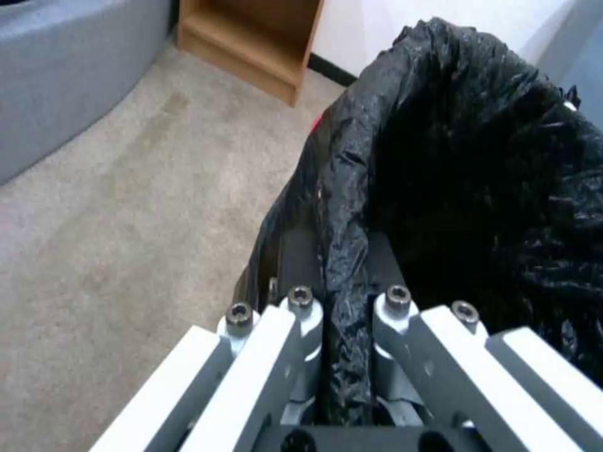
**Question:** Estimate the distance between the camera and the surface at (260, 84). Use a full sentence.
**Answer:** The surface at (260, 84) has a depth from the camera of 99.4 centimeters.

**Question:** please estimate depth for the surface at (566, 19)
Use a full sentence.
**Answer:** The camera sees the surface at (566, 19) at a depth of 107.6 centimeters.

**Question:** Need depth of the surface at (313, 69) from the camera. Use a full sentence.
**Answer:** The estimated depth of the surface at (313, 69) from the camera is 126.4 centimeters.

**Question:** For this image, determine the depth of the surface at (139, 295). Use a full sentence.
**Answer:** The surface at (139, 295) is at a depth of 47.3 centimeters.

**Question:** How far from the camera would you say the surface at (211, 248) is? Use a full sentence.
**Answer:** The photo places the surface at (211, 248) at a depth of 57.5 centimeters.

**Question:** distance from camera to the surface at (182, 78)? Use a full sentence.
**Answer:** In this image, the depth of the surface at (182, 78) is roughly 86.7 centimeters.

